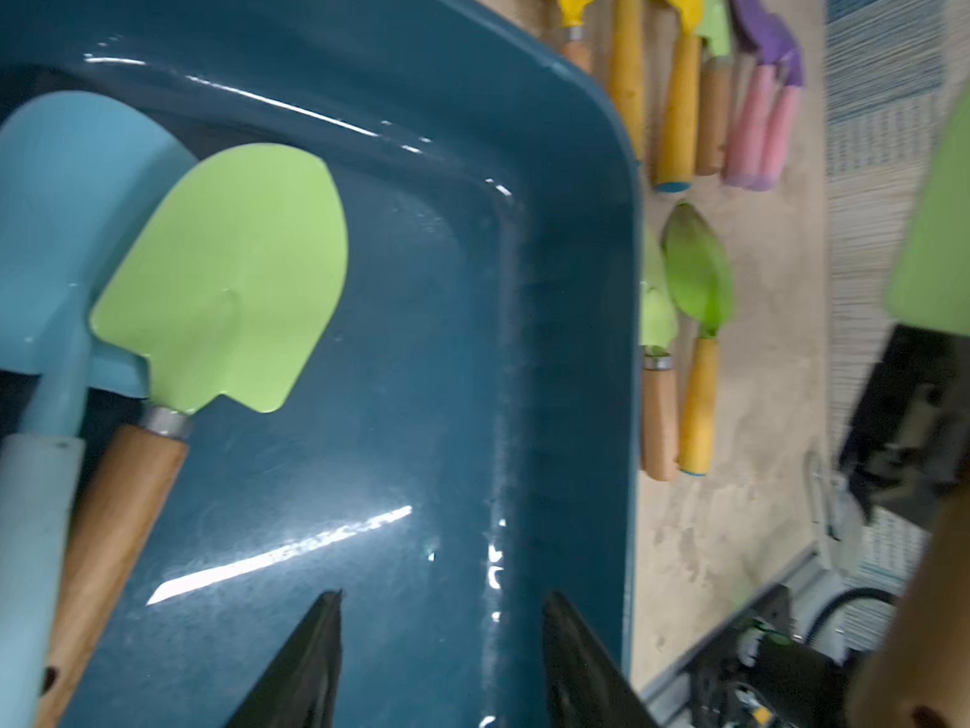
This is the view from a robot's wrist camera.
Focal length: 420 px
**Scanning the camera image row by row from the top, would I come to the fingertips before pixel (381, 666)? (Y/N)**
Y.

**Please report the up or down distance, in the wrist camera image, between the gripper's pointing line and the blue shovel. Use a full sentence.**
In the wrist view, the vertical jog that puts the tool tip in line with the blue shovel is 7 cm up.

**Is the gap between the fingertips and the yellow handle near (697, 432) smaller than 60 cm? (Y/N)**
Y

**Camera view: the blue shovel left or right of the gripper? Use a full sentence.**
Relative to the end effector, the blue shovel falls on the left.

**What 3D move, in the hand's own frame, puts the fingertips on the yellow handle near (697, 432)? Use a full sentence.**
In the end effector's own frame, reaching the yellow handle near (697, 432) takes a move of 19 cm right, 12 cm down and 20 cm forward.

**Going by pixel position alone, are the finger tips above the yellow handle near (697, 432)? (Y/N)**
N.

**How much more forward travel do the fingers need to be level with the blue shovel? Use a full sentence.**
The axial distance from the jaws to the blue shovel is 6 cm.

